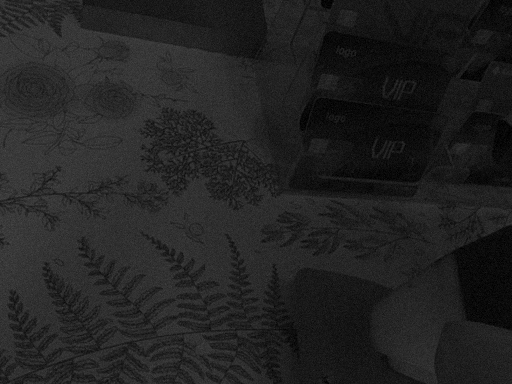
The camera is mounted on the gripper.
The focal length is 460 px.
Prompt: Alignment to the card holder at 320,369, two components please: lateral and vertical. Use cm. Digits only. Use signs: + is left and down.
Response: -4.8, 8.1

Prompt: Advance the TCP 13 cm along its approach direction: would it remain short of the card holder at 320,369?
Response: no

